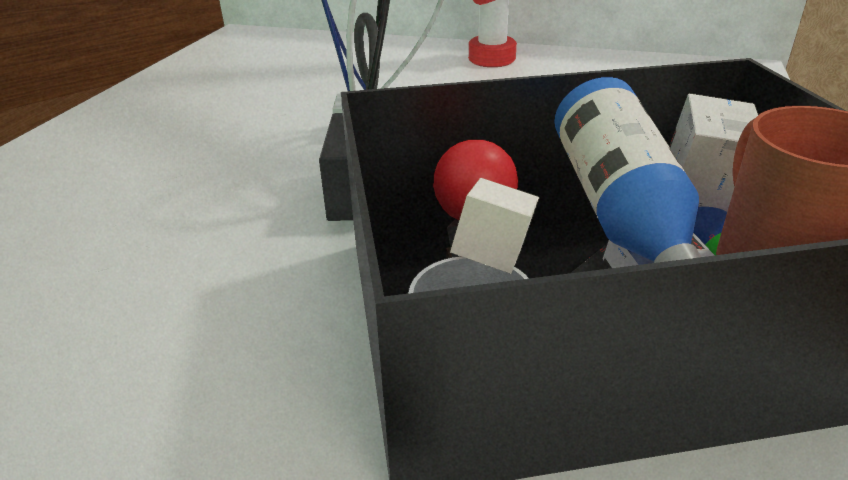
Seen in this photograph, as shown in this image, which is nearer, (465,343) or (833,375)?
(465,343)

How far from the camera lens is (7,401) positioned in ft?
1.65

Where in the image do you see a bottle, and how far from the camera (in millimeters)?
(628, 171), 450 millimeters

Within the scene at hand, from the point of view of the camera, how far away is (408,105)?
0.59 meters

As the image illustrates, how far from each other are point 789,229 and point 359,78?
574 millimetres

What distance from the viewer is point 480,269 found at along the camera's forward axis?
46.7cm

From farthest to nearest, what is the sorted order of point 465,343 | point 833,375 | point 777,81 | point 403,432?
point 777,81 → point 833,375 → point 403,432 → point 465,343

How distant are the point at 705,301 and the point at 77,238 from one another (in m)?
0.63

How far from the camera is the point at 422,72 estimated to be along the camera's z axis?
3.604 ft

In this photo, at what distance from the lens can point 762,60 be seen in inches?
43.73

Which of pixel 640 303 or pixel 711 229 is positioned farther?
pixel 711 229

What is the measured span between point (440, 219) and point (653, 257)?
265 millimetres

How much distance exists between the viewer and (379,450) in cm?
45.8

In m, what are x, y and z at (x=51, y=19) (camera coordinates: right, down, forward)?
(-1.611, -0.954, 2.758)

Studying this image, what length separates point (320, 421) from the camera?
48.0 cm

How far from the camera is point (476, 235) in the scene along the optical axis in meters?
0.44

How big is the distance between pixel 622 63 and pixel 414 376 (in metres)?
0.92

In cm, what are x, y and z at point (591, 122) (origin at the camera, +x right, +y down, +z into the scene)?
(12.9, -9.1, 49.3)

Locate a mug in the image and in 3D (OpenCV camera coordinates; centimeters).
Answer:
(789,182), at (23.2, -3.6, 40.4)
